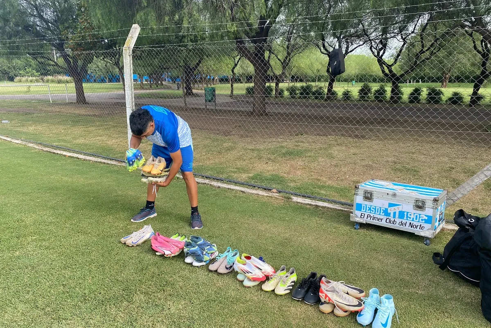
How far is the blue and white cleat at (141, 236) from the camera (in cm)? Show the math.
Edge pixels: (128, 245), (152, 228)
Actual span ≈ 30.2 cm
Apparent span = √((152 - 128)² + (245 - 228)²) = 29 px
Focal length ≈ 320 px
Distance from the camera = focal length · actual span / apparent span = 320 · 30.2 / 29 = 333.2 cm
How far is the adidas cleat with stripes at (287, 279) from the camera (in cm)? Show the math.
Edge pixels: (294, 268), (277, 294)
Actual span ≈ 25.3 cm
Apparent span = √((294 - 277)² + (294 - 268)²) = 31 px
Distance from the camera = focal length · actual span / apparent span = 320 · 25.3 / 31 = 261.2 cm
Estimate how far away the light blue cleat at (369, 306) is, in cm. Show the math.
Edge pixels: (376, 288), (361, 324)
Actual span ≈ 27.4 cm
Apparent span = √((376 - 361)² + (324 - 288)²) = 39 px
Distance from the camera = focal length · actual span / apparent span = 320 · 27.4 / 39 = 224.8 cm
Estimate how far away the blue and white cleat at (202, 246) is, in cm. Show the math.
Edge pixels: (190, 235), (216, 256)
Actual span ≈ 30.8 cm
Apparent span = √((216 - 190)² + (256 - 235)²) = 33 px
Distance from the camera = focal length · actual span / apparent span = 320 · 30.8 / 33 = 298.7 cm
